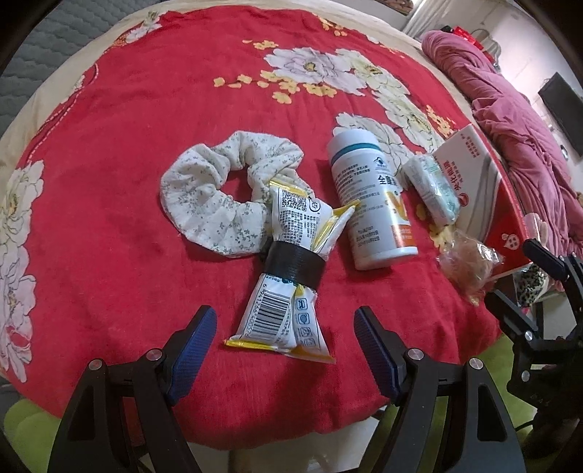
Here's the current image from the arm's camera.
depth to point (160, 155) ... 14.4 centimeters.
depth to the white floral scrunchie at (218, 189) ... 13.8 centimeters.
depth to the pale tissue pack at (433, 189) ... 17.6 centimeters.
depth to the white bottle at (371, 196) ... 14.2 centimeters.
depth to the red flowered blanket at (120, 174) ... 13.1 centimeters.
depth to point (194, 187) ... 12.8 centimeters.
